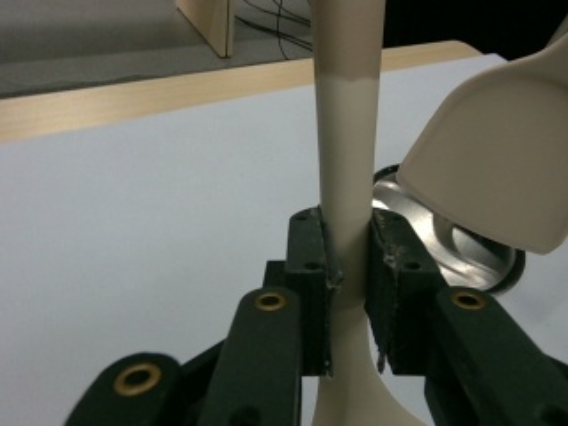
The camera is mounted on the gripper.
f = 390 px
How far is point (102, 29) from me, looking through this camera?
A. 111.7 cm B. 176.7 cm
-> B
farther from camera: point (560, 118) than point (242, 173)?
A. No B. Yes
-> A
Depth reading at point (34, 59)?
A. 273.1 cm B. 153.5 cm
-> B
